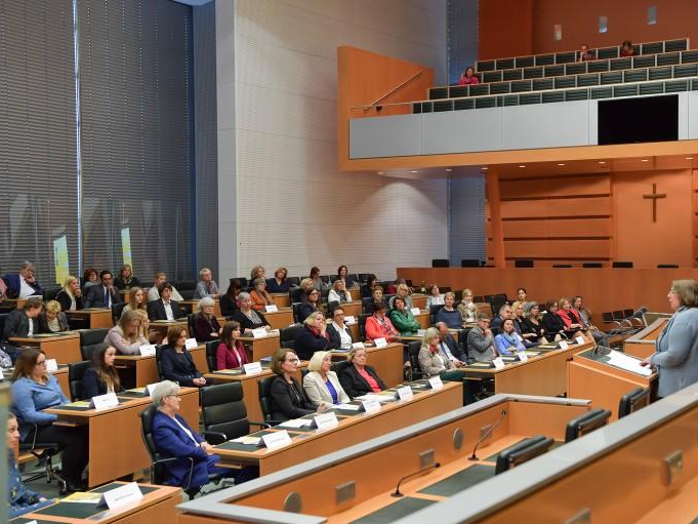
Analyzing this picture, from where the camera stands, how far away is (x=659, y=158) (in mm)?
14864

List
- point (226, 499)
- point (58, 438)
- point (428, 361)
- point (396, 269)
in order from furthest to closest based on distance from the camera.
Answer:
point (396, 269)
point (428, 361)
point (58, 438)
point (226, 499)

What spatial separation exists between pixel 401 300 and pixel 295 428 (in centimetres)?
565

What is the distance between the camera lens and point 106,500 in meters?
3.78

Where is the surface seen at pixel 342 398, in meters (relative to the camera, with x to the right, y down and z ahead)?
(-0.05, 1.12, 7.09)

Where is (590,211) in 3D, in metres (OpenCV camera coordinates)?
(5.12, -1.06, 18.20)

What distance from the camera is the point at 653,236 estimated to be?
58.9ft

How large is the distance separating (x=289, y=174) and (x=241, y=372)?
934 centimetres

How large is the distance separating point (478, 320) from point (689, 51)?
8.29 meters

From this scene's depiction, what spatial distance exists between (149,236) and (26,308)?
645 centimetres

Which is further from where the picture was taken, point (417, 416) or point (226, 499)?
point (417, 416)

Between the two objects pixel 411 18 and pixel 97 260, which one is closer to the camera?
pixel 97 260

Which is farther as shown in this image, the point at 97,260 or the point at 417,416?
the point at 97,260

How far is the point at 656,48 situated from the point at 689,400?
15.6 m

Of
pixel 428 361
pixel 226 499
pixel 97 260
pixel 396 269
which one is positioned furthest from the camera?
pixel 396 269

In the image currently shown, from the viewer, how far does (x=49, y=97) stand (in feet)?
44.0

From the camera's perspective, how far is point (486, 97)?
15.3 m

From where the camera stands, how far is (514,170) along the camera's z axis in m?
17.5

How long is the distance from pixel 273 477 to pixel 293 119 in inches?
556

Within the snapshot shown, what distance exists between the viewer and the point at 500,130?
1513cm

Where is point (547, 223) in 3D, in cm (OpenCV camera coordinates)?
(432, -85, 1871)

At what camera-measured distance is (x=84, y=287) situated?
1151 centimetres

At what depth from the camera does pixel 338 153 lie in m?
16.8
